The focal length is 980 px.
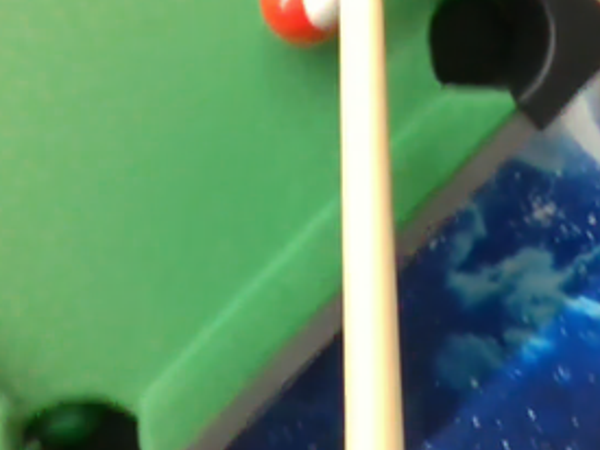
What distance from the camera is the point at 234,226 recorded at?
300 millimetres

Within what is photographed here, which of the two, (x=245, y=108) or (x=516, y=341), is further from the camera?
(x=516, y=341)

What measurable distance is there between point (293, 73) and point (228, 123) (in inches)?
0.97

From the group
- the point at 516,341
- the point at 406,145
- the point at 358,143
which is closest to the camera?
the point at 358,143

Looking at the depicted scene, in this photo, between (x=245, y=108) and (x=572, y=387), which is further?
(x=572, y=387)

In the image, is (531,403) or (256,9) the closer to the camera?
(256,9)

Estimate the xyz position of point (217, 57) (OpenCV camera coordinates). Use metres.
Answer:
(-0.024, -0.050, 0.296)

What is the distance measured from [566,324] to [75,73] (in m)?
0.197

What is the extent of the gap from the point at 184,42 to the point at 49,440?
0.130 m

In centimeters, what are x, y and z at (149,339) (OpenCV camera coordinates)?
(-4.5, 3.5, 30.4)

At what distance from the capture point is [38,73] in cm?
29.5

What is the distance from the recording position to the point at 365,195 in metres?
0.182

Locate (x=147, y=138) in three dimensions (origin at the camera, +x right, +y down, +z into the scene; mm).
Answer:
(-45, -26, 297)

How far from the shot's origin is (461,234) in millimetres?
359

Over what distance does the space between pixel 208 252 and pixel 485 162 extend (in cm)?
8.7

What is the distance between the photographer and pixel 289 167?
29.9 cm

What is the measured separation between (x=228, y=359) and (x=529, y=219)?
0.434 ft

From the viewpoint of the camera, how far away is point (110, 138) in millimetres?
297

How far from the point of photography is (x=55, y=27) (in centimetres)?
29.4

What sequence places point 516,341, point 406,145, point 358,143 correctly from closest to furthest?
point 358,143, point 406,145, point 516,341

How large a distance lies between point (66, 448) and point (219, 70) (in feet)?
0.425

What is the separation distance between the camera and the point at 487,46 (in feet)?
1.020

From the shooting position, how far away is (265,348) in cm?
29.0
